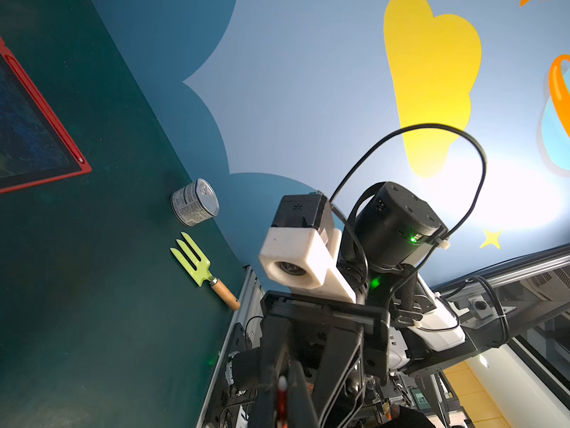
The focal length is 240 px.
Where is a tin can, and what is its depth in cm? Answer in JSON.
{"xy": [195, 199], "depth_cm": 43.9}
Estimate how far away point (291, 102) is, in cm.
52.9
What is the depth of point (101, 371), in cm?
24.8
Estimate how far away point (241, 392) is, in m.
0.42
